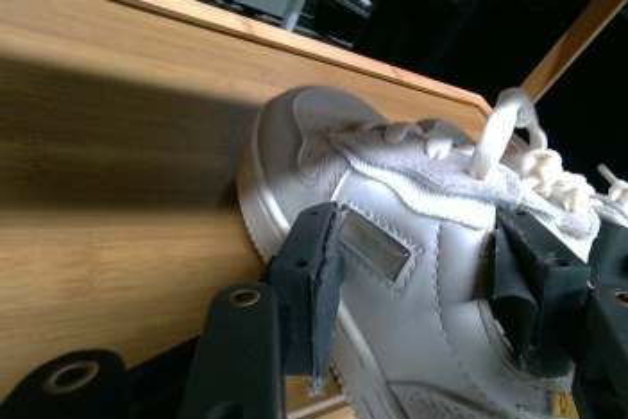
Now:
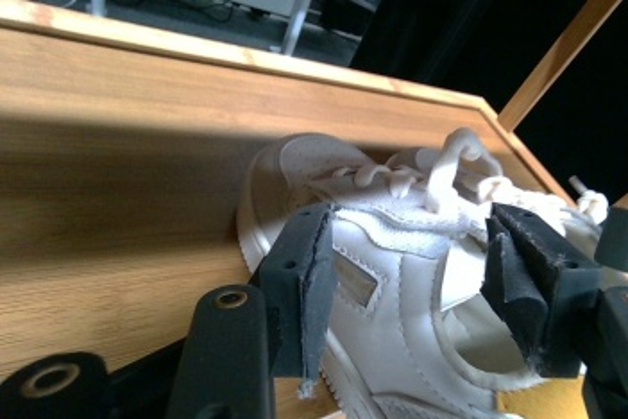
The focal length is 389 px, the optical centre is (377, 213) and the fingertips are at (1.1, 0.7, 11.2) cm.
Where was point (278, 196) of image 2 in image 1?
[290, 150]
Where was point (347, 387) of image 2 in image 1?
[358, 372]
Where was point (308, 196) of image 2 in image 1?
[327, 150]
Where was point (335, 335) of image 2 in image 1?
[349, 311]
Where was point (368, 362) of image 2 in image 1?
[389, 345]
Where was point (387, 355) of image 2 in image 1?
[416, 338]
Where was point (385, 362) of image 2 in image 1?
[413, 347]
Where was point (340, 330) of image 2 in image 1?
[357, 306]
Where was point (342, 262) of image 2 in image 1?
[367, 227]
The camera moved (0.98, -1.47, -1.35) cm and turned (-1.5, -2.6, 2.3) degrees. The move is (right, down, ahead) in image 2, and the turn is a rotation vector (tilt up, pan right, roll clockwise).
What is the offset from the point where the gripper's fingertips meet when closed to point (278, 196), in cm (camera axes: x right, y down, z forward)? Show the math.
Same point in image 1: (290, 150)
Lens distortion: small
With the camera's turn undone = (290, 150) rotated by (1.5, 2.6, -2.3) degrees = (305, 143)
Shift in y = 143 − 196 = -53 px
Pixels from centre = 143 − 213 = -70 px
Depth = (focal length × move down − pixels from centre × move ahead) ÷ shift = (389 × (-1.47) − (-70) × (-1.35)) ÷ (-53) = (-571.83 − 94.5) ÷ (-53) = -666.33 ÷ (-53) = 12.6 cm
Right of the camera = (x − centre x) × depth ÷ focal length = (278 − 377) × 12.6 ÷ 389 = -3.2 cm
Down from the camera = (y − centre y) × depth ÷ focal length = (196 − 213) × 12.6 ÷ 389 = -0.6 cm
From the fingertips = (right, down, depth) − fingertips = (-3.2, -0.6, 12.6) − (1.1, 0.7, 11.2) = (-4.3, -1.3, 1.4) cm
Would the fingertips close on that exact spot? no
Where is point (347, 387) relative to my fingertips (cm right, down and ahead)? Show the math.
Same point in image 1: (358, 372)
Lens distortion: small
With the camera's turn undone = (358, 372) rotated by (1.5, 2.6, -2.3) degrees = (382, 360)
Shift in x = 382 − 347 = 35 px
Pixels from centre = 382 − 377 = 5 px
Depth = (focal length × move right − pixels from centre × move ahead) ÷ shift = (389 × 0.98 − 5 × (-1.35)) ÷ 35 = (381.22 − (-6.75)) ÷ 35 = 387.97 ÷ 35 = 11.1 cm
Right of the camera = (x − centre x) × depth ÷ focal length = (347 − 377) × 11.1 ÷ 389 = -0.9 cm
Down from the camera = (y − centre y) × depth ÷ focal length = (387 − 213) × 11.1 ÷ 389 = 5.0 cm
From the fingertips = (right, down, depth) − fingertips = (-0.9, 5.0, 11.1) − (1.1, 0.7, 11.2) = (-2.0, 4.3, -0.1) cm
Would the fingertips close on that exact spot? no
